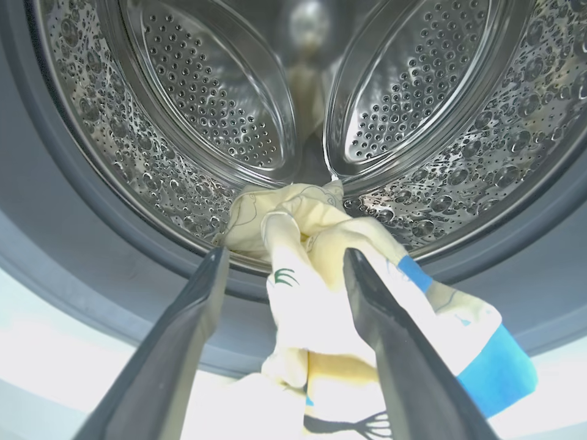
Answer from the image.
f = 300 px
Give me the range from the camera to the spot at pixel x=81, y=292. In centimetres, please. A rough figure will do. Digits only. 14
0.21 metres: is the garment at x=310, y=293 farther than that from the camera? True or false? false
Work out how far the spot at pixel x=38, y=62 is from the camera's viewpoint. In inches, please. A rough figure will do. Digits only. 5
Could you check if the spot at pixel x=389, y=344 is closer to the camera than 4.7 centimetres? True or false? false
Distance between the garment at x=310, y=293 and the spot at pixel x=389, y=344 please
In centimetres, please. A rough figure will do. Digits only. 6
